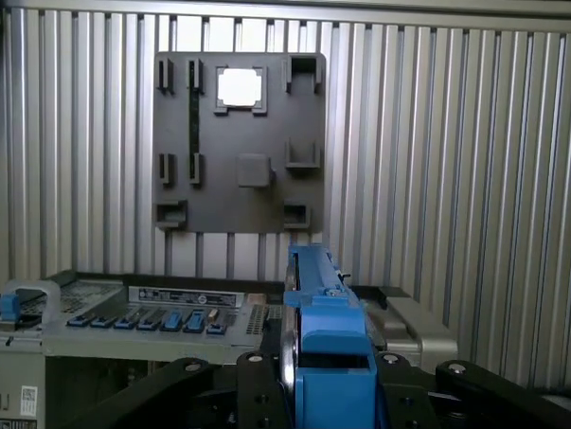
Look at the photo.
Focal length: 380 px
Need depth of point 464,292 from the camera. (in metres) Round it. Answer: That's 0.48 m.
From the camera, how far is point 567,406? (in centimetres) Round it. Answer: 46 cm or so.
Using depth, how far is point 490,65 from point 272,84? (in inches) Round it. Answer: The distance is about 11 in.
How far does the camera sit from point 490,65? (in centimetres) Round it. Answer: 47 cm or so.
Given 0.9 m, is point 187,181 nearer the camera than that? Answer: Yes.
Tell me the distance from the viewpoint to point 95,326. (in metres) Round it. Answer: Somewhere near 0.32 m.
